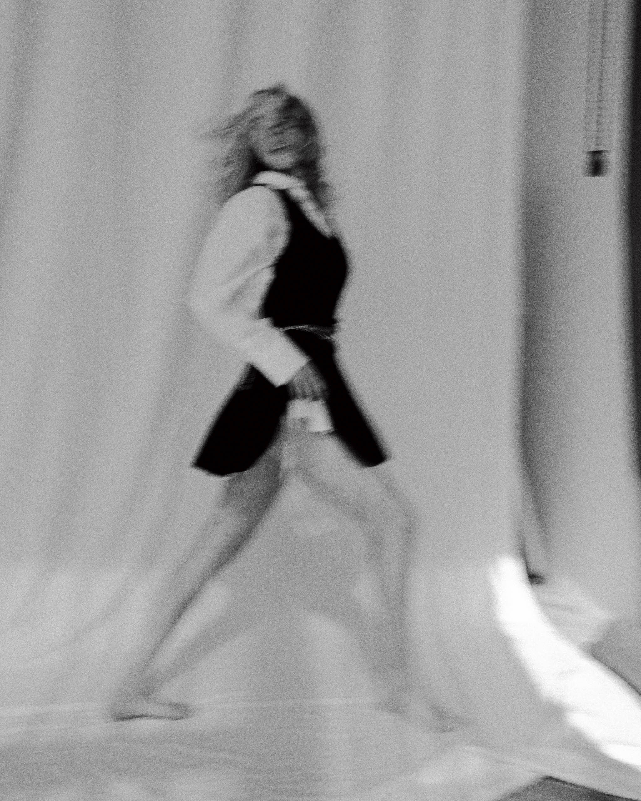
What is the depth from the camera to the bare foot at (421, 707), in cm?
187.0
